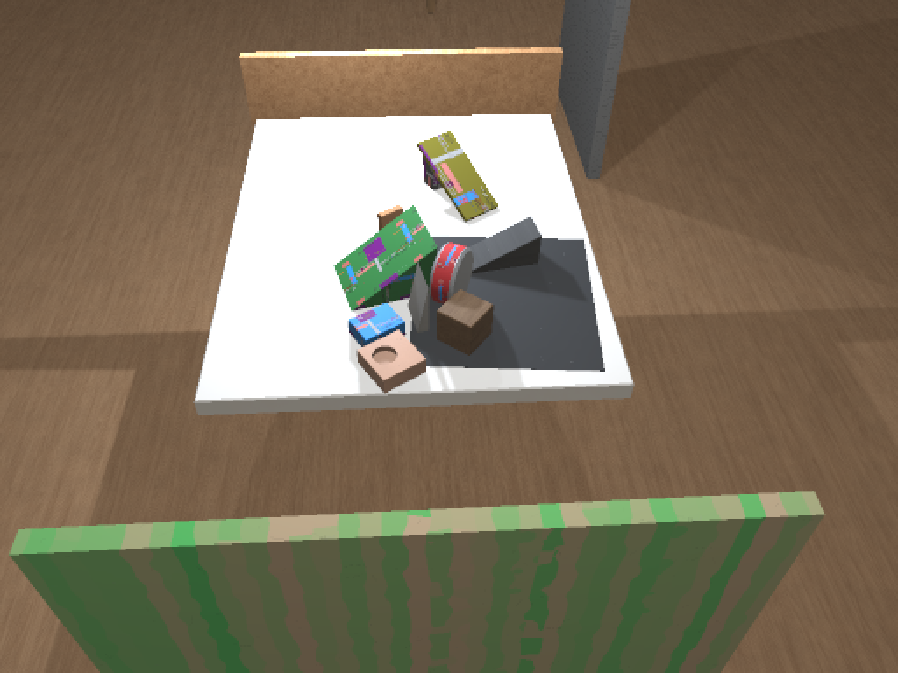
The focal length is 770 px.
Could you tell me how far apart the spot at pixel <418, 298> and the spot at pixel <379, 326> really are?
6.6 centimetres.

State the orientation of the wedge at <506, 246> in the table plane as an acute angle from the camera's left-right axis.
14 deg.

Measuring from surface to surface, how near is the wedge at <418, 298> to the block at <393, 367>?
3.1 centimetres.

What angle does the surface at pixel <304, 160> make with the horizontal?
0 deg.

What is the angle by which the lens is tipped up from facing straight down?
45 deg.

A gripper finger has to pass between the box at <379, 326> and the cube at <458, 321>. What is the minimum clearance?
4.3 centimetres.

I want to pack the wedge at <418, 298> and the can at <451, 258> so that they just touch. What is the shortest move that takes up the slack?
1.1 centimetres.

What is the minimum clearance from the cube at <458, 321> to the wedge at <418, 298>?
1.9 centimetres.

